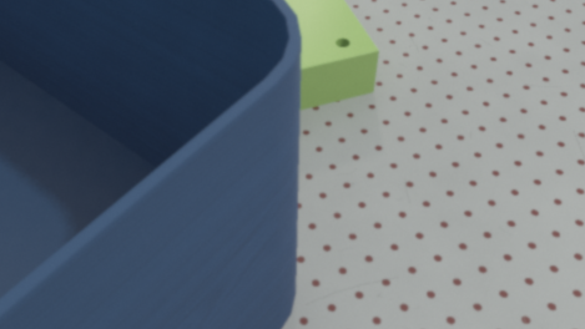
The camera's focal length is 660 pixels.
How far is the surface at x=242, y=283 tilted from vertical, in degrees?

0

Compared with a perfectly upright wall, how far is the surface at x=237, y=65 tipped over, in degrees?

0

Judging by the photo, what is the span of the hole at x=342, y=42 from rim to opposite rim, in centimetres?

0.7

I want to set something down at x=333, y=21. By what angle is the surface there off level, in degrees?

0

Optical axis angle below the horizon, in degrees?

49

